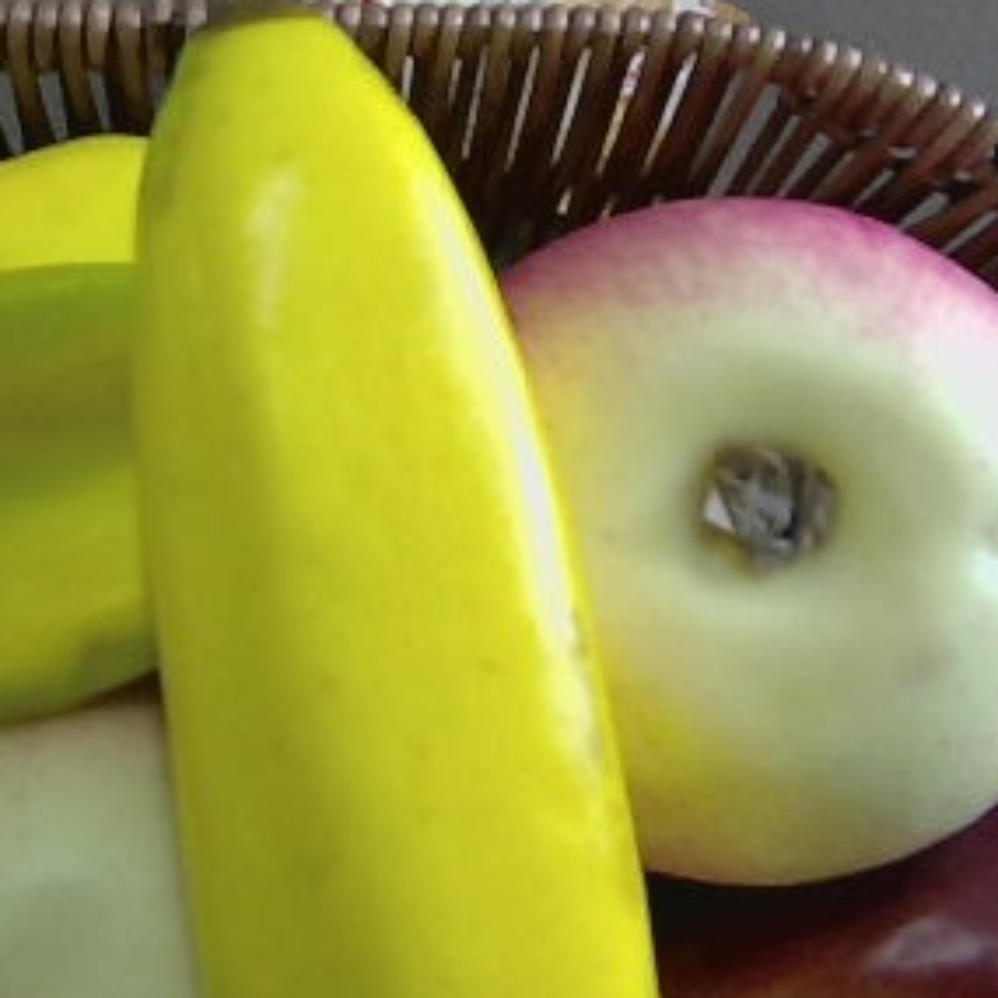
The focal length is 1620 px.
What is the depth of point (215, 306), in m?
0.14
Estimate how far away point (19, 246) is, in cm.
18.8
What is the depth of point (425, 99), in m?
0.21
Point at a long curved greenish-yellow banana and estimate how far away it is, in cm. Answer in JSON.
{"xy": [428, 968], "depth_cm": 13.1}
